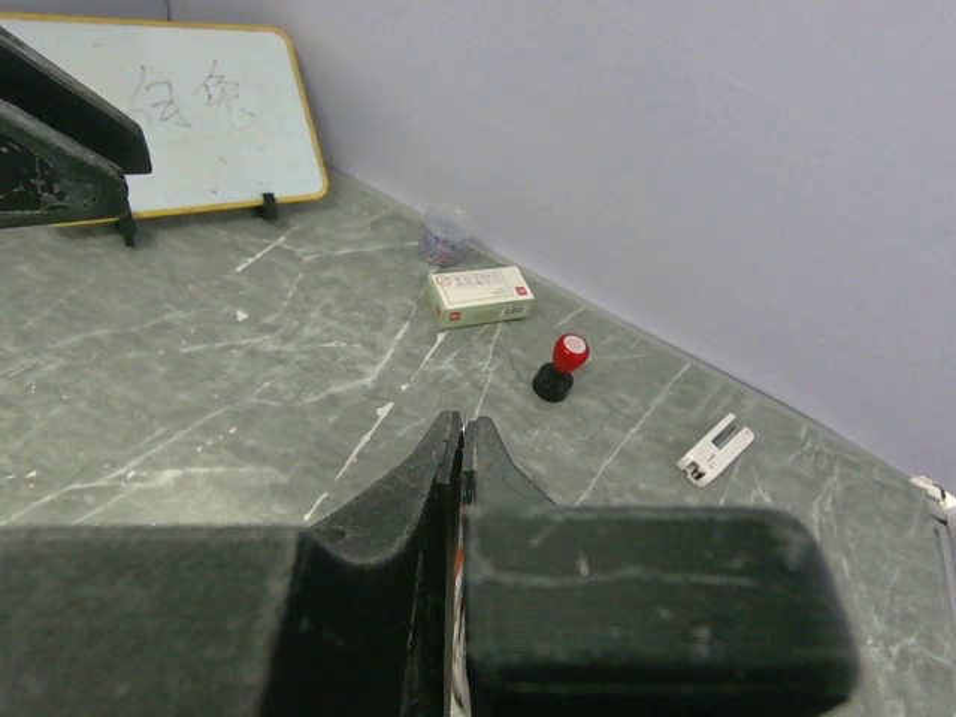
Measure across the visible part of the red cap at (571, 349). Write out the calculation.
Real size ≈ 3.9 cm
Edge pixels: (571, 333), (571, 372)
Size in the image = 372 - 333 = 39 px
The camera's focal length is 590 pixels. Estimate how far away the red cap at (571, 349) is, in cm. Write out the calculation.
Depth = focal length × real size / size in the image = 590 × 3.9 / 39 = 59.0 cm
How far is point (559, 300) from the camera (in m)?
0.745
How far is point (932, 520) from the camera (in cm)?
68.6
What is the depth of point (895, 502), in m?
0.682
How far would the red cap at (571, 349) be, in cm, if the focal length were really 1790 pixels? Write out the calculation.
Depth = focal length × real size / size in the image = 1790 × 3.9 / 39 = 179.0 cm
